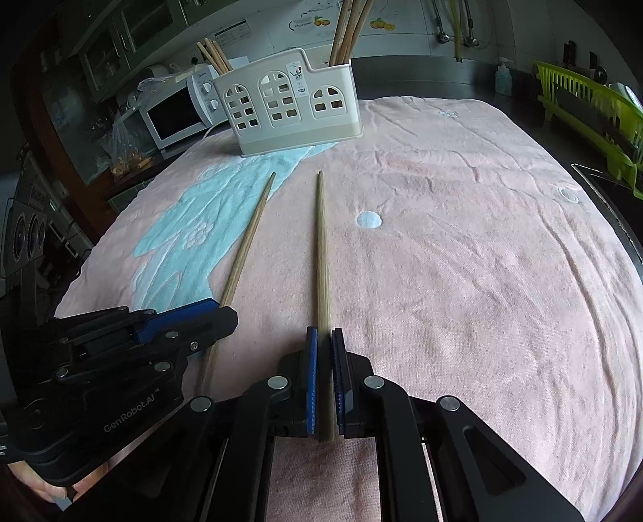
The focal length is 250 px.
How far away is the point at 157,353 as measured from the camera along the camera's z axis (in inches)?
3.52

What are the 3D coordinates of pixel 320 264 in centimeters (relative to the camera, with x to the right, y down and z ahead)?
(0.0, -0.6, 16.4)

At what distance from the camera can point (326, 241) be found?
0.588 feet

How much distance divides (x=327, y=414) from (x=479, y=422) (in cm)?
7.1

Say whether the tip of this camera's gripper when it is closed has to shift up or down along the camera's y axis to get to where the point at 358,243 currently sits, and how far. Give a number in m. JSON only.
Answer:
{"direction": "up", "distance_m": 0.057}

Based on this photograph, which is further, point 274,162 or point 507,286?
point 274,162

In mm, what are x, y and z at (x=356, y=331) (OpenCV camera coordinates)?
(19, 31, 130)

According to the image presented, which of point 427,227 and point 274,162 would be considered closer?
point 427,227

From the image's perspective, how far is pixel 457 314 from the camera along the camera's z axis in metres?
0.120

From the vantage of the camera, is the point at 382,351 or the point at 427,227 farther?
the point at 427,227

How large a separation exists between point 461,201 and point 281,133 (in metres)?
0.257

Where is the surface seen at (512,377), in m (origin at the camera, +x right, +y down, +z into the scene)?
(0.096, 0.052, 0.088)

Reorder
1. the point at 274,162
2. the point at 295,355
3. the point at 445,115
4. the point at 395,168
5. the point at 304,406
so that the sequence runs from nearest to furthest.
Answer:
1. the point at 304,406
2. the point at 295,355
3. the point at 395,168
4. the point at 274,162
5. the point at 445,115

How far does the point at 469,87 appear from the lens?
67.2cm

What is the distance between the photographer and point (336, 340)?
0.111 metres

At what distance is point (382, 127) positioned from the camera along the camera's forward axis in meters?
0.313

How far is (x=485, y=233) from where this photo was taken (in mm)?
149

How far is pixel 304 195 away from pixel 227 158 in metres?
0.238

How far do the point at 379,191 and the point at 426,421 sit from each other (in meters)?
0.185

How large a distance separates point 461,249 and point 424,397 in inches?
3.92

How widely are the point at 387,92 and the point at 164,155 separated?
3.112 feet

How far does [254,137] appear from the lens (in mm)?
320

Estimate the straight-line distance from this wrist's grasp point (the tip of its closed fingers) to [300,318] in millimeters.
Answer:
22

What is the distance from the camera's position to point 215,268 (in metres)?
0.192

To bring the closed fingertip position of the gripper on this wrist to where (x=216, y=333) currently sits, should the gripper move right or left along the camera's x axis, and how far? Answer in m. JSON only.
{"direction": "left", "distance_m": 0.062}

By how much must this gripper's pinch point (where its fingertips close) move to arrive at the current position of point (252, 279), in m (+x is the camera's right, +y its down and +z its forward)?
(-0.050, -0.032, 0.044)

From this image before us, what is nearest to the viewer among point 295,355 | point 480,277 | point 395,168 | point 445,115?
point 295,355
